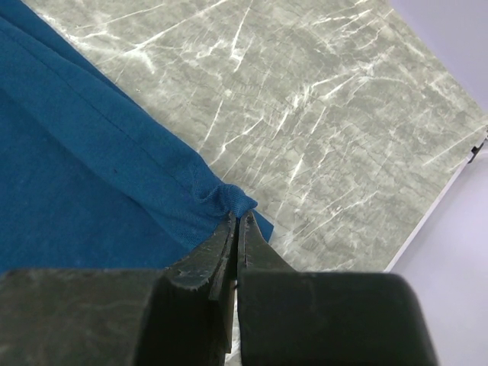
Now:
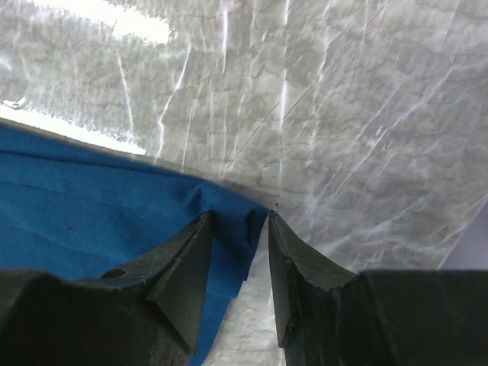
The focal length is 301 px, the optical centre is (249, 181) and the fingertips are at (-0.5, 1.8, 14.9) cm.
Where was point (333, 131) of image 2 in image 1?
[316, 197]
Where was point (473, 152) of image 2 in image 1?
[380, 241]
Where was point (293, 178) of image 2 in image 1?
[285, 216]
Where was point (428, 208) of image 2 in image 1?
[352, 268]
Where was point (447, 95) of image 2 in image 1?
[372, 204]
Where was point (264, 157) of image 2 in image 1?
[274, 195]
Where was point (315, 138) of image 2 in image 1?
[305, 197]
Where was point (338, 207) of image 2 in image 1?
[304, 247]
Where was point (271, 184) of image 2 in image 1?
[271, 214]
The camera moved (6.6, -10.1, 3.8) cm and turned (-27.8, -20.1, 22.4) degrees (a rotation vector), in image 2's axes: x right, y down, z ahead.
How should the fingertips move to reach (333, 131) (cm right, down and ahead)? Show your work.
In image 1: (316, 197)
Lens distortion: small
Corrected for the turn = (316, 197) rotated by (27.8, 20.1, -22.4) degrees = (427, -29)
Shift in y = -29 - 131 = -160 px
Pixels from centre = -29 - 181 = -210 px
Depth = (focal length × move down - pixels from centre × move ahead) / shift = (301 × (-10.1) - (-210) × 3.8) / (-160) = (-3040.1 - (-798)) / (-160) = -2242.1 / (-160) = 14.0 cm
Right of the camera = (x - centre x) × depth / focal length = (333 - 249) × 14.0 / 301 = 3.9 cm
Down from the camera = (y - centre y) × depth / focal length = (131 - 181) × 14.0 / 301 = -2.3 cm
From the fingertips = (right, down, depth) - fingertips = (3.9, -2.3, 14.0) - (-0.5, 1.8, 14.9) = (4.4, -4.1, -0.9) cm
Between the fingers? no
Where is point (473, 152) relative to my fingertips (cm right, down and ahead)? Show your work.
In image 1: (380, 241)
Lens distortion: small
Corrected for the turn = (380, 241) rotated by (27.8, 20.1, -22.4) degrees = (538, -14)
Shift in y = -14 - 152 = -166 px
Pixels from centre = -14 - 181 = -195 px
Depth = (focal length × move down - pixels from centre × move ahead) / shift = (301 × (-10.1) - (-195) × 3.8) / (-166) = (-3040.1 - (-741)) / (-166) = -2299.1 / (-166) = 13.8 cm
Right of the camera ≈ 10.4 cm
Down from the camera ≈ -1.4 cm
From the fingertips = (right, down, depth) - fingertips = (10.4, -1.4, 13.8) - (-0.5, 1.8, 14.9) = (10.9, -3.2, -1.1) cm
Between the fingers? no
